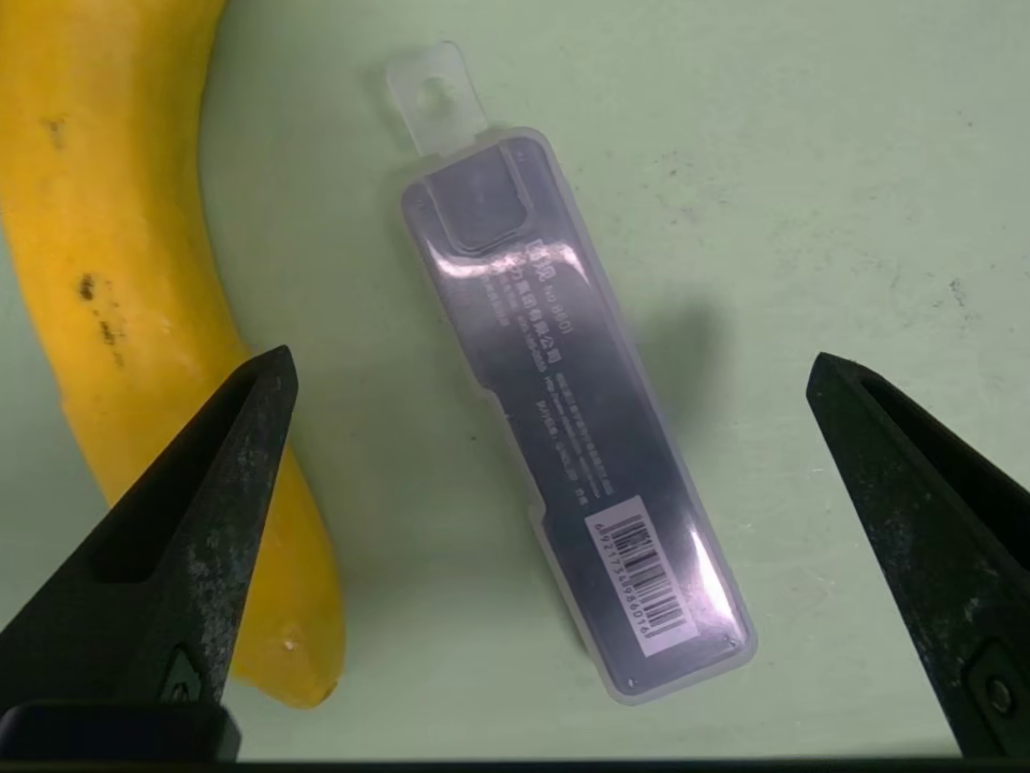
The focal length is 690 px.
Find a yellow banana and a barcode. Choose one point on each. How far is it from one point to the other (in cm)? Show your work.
Yellow banana: at (123, 323), depth ≈ 12.8 cm
Barcode: at (643, 575), depth ≈ 15.0 cm
Gap in the image plane ≈ 11.4 cm
Depth gap = 15.0 − 12.8 = 2.2 cm
Distance = √(gap in the image plane² + depth gap²) = √(11.4² + 2.2²) = 11.6 cm
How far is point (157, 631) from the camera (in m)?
0.070
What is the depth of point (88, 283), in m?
0.127
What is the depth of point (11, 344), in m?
0.166
